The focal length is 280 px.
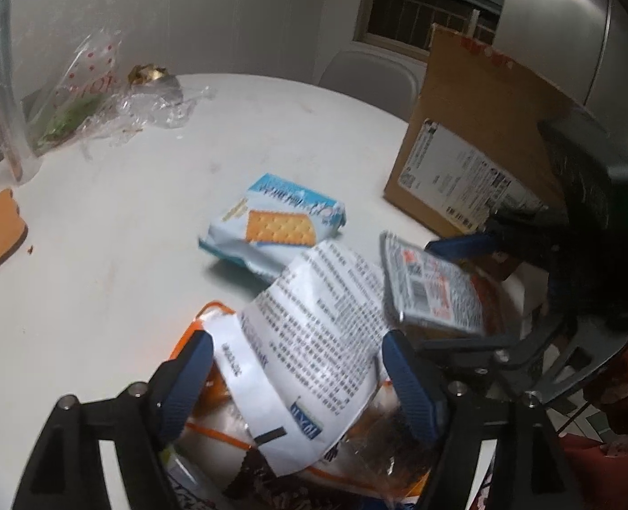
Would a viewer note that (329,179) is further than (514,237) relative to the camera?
Yes

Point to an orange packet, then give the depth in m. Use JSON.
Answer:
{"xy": [205, 320], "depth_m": 0.144}

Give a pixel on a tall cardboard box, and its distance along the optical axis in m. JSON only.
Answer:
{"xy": [469, 136], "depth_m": 0.176}

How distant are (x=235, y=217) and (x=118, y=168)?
0.217m

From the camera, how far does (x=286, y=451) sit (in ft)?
0.318

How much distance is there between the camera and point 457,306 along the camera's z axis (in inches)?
6.10

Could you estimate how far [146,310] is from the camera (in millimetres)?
156

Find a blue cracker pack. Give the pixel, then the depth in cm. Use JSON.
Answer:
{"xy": [276, 226], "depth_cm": 16.5}

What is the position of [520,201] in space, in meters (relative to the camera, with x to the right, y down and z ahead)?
(0.166, -0.043, 0.171)

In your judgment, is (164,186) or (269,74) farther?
(269,74)

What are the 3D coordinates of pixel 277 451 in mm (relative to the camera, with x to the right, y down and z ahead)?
(-15, 86, 97)

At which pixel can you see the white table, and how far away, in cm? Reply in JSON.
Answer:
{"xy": [128, 235], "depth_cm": 19.3}

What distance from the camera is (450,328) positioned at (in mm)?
143

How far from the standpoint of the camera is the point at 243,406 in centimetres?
11.1

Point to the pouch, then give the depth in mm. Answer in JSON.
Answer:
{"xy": [428, 289], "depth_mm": 155}

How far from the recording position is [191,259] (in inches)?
7.47

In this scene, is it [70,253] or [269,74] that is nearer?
[70,253]

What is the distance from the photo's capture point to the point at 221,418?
0.120 m

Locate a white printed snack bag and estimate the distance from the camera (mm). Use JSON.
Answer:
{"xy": [321, 315], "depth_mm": 125}

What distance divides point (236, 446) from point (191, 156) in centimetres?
29.3

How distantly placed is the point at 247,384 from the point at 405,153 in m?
0.223

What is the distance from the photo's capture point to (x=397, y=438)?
0.377 feet

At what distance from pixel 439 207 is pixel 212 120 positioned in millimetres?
331
